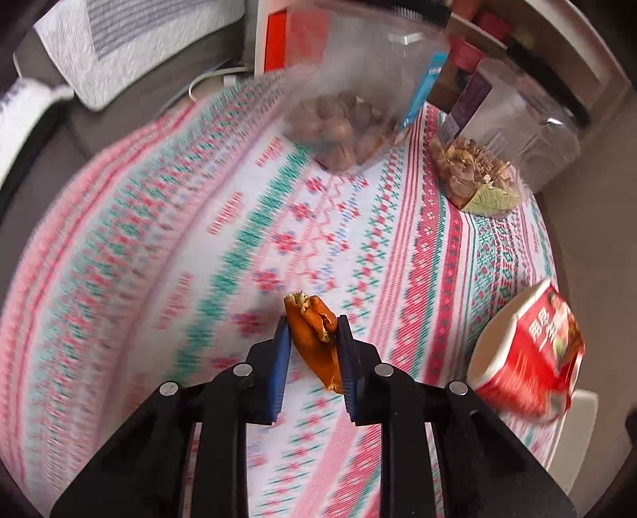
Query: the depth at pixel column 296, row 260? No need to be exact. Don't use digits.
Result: One hundred fifty-eight millimetres
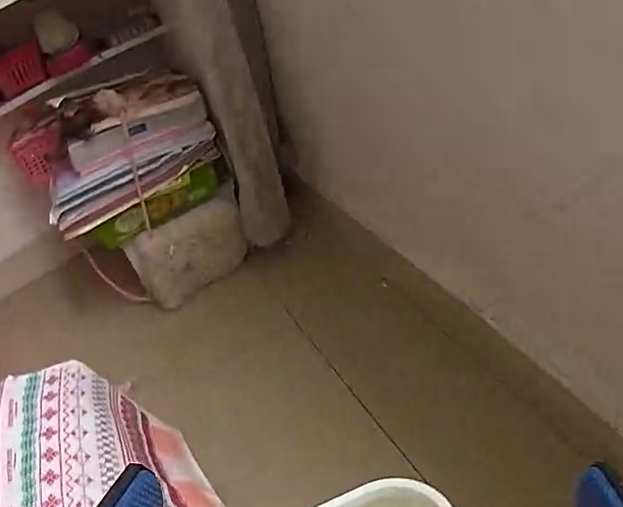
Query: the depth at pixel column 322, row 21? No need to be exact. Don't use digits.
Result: Seven hundred twenty-three millimetres
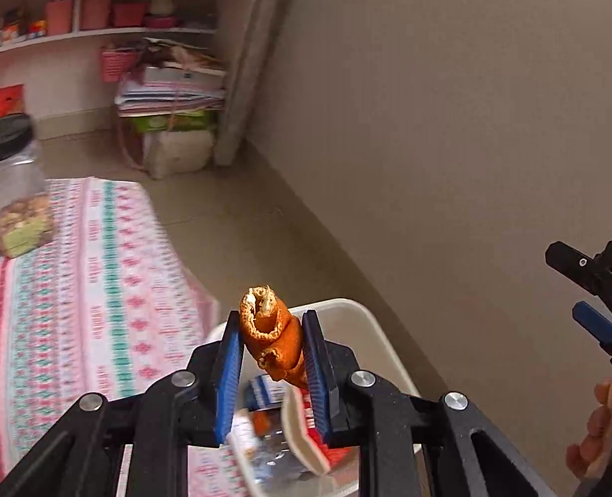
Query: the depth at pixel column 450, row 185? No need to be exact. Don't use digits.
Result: Five hundred fifteen millimetres
